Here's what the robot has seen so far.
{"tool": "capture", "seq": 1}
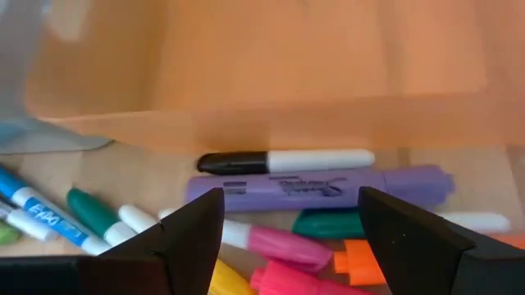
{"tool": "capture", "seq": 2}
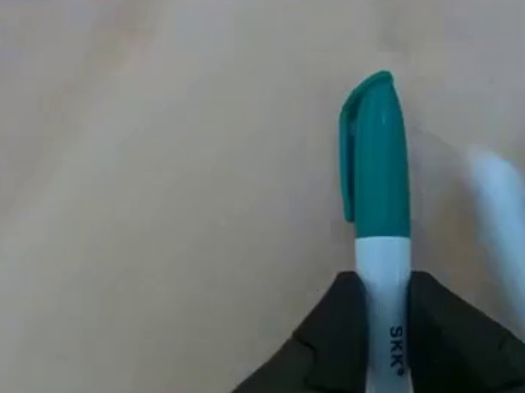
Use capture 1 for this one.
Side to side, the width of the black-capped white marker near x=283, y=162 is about 1.0 cm.
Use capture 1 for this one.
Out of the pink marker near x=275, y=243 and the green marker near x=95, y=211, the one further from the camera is the green marker.
